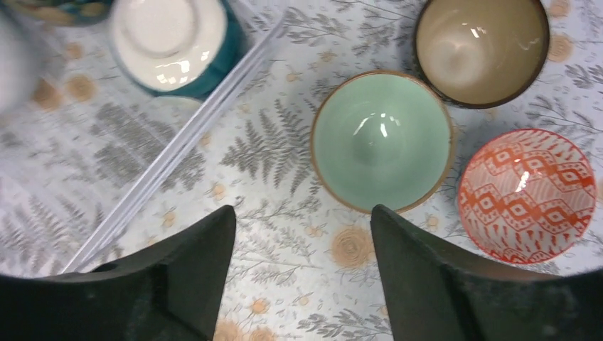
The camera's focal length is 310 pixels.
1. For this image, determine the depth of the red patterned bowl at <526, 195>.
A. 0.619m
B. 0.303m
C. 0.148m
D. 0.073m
B.
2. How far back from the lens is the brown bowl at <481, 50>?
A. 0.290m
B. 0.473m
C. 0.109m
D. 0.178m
A.
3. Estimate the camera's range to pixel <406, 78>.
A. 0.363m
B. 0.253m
B.
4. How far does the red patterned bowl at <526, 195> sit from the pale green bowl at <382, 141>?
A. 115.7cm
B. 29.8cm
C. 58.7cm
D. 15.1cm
D.
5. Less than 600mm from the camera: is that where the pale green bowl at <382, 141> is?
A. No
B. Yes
B.
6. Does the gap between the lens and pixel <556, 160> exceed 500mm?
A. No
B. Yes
A.
